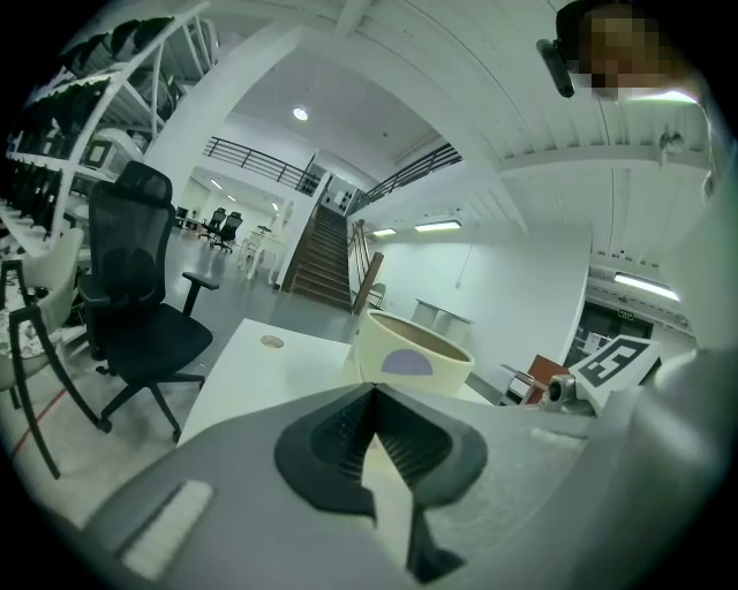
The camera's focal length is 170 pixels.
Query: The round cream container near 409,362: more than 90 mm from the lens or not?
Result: yes
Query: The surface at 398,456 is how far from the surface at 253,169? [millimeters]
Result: The distance is about 6679 mm.
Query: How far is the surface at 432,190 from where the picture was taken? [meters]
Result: The depth is 2.315 m.
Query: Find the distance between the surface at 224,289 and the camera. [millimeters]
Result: I'd estimate 1669 mm.
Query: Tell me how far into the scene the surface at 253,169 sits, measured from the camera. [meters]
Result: I'd say 4.013 m.
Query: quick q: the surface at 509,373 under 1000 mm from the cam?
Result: no
